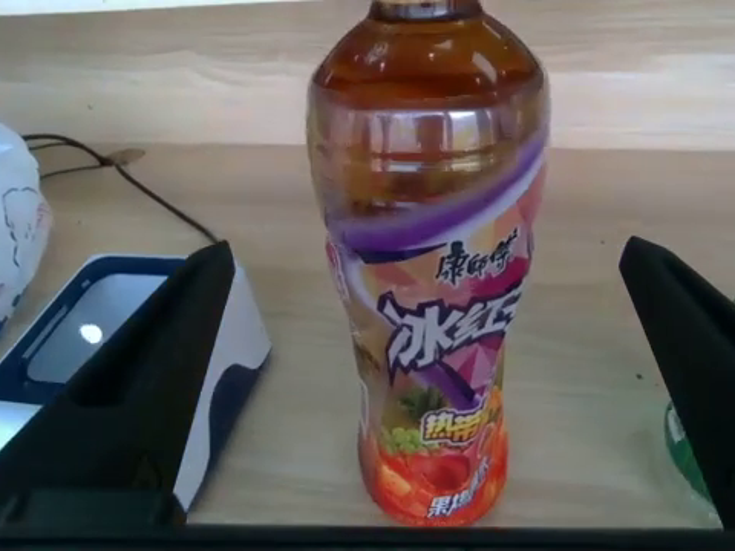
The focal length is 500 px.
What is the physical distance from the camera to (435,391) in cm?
15.1

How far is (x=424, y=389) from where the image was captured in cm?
15.1

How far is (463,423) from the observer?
163 mm

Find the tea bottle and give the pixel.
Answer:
(427, 260)

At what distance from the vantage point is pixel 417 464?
17.8 cm

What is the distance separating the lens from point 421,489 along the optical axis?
0.609ft

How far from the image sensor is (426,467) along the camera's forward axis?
177mm

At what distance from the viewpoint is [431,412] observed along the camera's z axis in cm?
15.8

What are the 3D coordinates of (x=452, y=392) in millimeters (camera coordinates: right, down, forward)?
(26, 36, 152)

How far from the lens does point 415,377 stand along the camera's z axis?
0.148m
